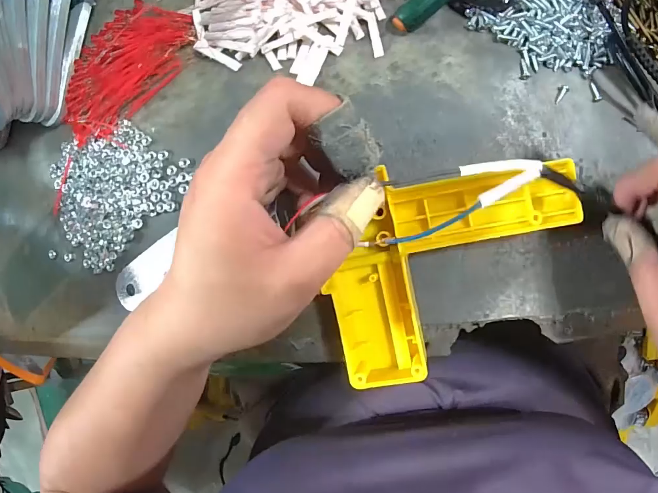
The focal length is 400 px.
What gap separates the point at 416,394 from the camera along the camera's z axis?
10.39 inches

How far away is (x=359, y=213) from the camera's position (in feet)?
0.513

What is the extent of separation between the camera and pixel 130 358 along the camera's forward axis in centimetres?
17.6

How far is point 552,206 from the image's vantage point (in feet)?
0.620

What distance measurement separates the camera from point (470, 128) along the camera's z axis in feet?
0.732

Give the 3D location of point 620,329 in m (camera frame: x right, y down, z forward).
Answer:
(0.197, 0.053, 0.216)

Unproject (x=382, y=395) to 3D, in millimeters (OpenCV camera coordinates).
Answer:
(38, 107, 274)

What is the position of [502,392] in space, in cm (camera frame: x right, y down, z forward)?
(12.0, 10.1, 24.8)

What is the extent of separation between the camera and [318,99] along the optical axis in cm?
13.3

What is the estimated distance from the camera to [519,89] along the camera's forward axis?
8.49 inches

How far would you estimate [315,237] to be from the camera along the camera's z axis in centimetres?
15.1

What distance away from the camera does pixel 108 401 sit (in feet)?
0.603
